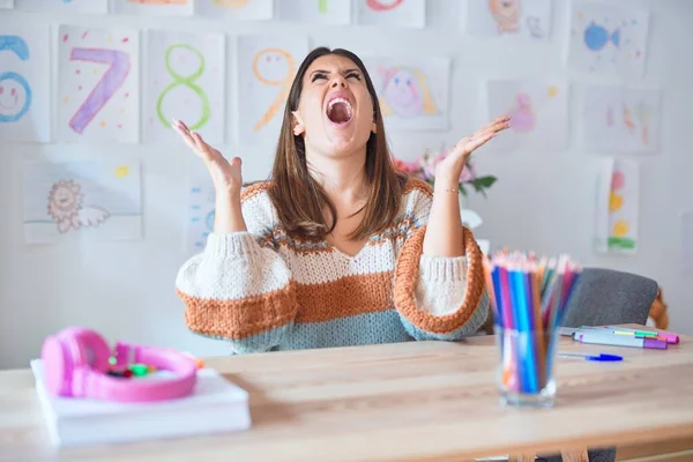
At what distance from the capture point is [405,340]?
1.43 meters

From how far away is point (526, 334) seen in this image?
84cm

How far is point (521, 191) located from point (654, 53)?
72 centimetres

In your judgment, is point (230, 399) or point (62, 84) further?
point (62, 84)

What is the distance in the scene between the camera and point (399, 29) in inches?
101

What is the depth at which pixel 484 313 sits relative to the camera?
4.27ft

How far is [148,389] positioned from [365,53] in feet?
6.19

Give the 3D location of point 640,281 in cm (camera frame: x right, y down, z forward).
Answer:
(59, 10, 175)

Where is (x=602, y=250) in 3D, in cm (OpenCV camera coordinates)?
(85, 6, 290)

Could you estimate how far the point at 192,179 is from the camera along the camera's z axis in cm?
232

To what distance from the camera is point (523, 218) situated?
2.79 m

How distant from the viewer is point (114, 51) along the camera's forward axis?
7.28 feet

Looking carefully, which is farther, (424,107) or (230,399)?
(424,107)

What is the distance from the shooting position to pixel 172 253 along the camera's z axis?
232cm

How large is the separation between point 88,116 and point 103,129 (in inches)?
2.0

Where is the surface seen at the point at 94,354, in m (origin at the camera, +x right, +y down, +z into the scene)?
(-0.24, 0.12, 0.82)

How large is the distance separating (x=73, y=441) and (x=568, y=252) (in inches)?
92.7

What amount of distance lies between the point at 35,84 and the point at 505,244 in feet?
4.84

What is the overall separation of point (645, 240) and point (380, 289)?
1.87 metres

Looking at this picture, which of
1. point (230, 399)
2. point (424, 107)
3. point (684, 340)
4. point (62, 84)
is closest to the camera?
point (230, 399)

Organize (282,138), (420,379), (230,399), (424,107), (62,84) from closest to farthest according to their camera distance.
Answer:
(230,399), (420,379), (282,138), (62,84), (424,107)

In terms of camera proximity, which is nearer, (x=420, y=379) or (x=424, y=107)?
(x=420, y=379)

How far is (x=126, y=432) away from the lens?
29.3 inches
